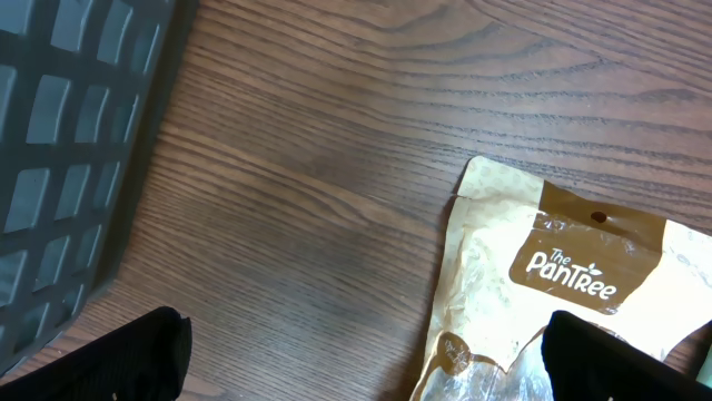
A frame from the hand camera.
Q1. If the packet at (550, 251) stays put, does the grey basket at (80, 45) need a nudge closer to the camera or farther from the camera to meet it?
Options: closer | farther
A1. farther

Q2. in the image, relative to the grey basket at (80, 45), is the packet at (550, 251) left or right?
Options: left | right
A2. right

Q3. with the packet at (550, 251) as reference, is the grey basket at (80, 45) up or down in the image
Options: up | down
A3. up

